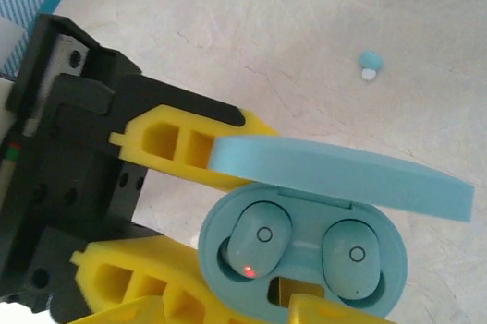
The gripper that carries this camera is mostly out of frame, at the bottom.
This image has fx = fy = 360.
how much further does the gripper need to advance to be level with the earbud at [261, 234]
1.3 cm
